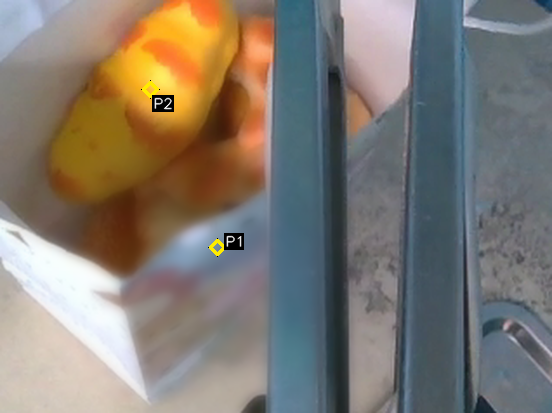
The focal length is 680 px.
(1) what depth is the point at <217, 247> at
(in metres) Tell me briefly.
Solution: About 0.222 m from the camera.
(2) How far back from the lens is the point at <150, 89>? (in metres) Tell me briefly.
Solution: Approximately 0.321 m.
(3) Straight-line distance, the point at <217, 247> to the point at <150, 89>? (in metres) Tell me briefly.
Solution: Roughly 0.126 m in a straight line.
